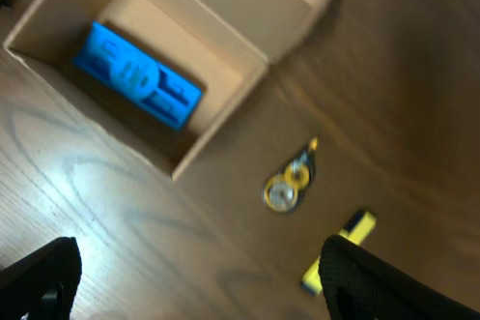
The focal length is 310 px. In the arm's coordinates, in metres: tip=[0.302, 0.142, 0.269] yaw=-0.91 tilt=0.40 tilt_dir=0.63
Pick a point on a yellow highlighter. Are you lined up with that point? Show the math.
Yellow highlighter: at (358, 227)
Where the gripper would land: (195, 167)
Error right in the image ~ 0.193 m
Error up in the image ~ -0.069 m
Image right, in the arm's axes = (cos(yaw), sin(yaw)) = (cos(-0.91), sin(-0.91)) = (0.614, -0.790)
Image up, in the arm's axes = (-sin(yaw), cos(yaw)) = (0.790, 0.614)
Move = error right * image right + error up * image up = 0.193 * (0.614, -0.790) + (-0.069) * (0.790, 0.614) = (0.064, -0.195) m
Goal = tip + move = (0.302, 0.142) + (0.064, -0.195) = (0.366, -0.053) m
Length of the move = sqrt(0.064**2 + (-0.195)**2) = 0.205 m
Lined up (within 0.02 m)? 0.205 >= 0.02, so no
